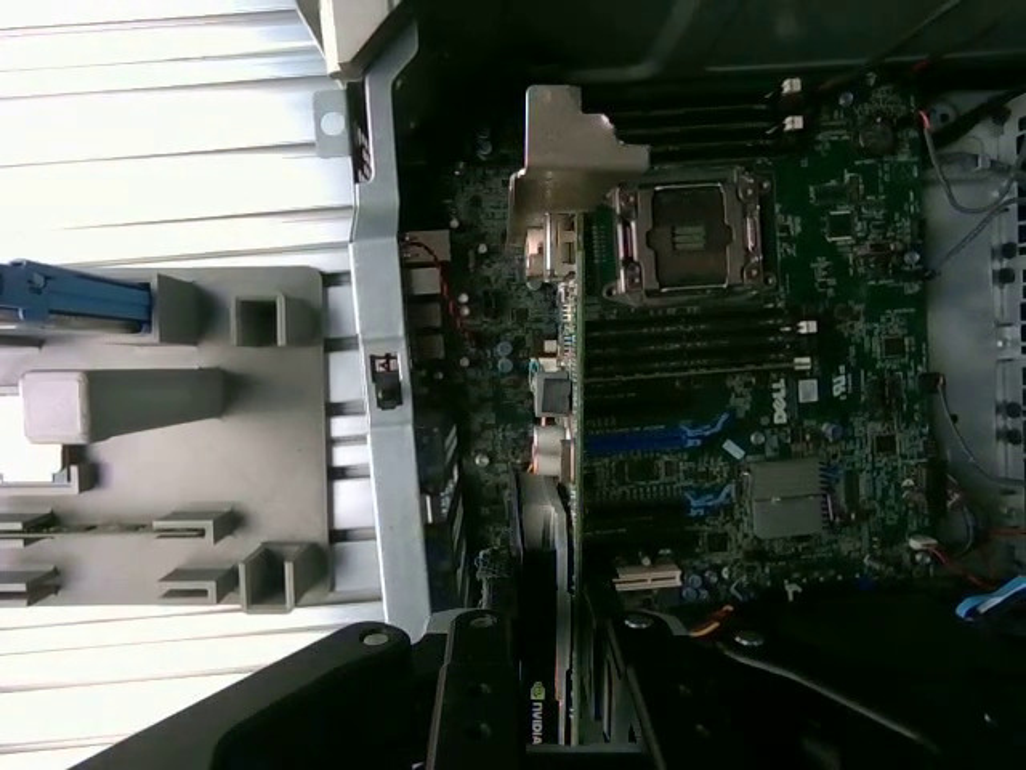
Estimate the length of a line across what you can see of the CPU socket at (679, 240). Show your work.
Actual span ≈ 8.5 cm
Opposite edges: (618, 251), (761, 226)
Span in the image = √((761 - 618)² + (251 - 226)²) = 145 px
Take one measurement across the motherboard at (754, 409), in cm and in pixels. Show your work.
Actual span ≈ 25.6 cm
Opposite edges: (743, 163), (763, 591)
Span in the image = √((763 - 743)² + (591 - 163)²) = 428 px
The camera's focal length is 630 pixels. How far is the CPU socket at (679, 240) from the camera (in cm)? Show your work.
Depth = focal length × actual span / span in the image = 630 × 8.5 / 145 = 36.9 cm
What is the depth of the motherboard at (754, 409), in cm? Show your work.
Depth = focal length × actual span / span in the image = 630 × 25.6 / 428 = 37.7 cm
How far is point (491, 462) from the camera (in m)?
0.38
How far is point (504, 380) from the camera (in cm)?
37.2
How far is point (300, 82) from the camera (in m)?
0.38
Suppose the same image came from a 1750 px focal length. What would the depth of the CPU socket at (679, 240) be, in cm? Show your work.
Depth = focal length × actual span / span in the image = 1750 × 8.5 / 145 = 102.6 cm
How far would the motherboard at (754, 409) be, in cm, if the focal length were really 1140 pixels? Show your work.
Depth = focal length × actual span / span in the image = 1140 × 25.6 / 428 = 68.2 cm
